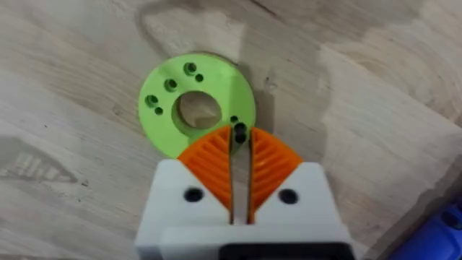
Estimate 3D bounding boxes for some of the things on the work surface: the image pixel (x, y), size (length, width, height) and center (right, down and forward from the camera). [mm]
1. green ring: [161, 123]; [86, 67, 21]; [-28, -23, 203] mm

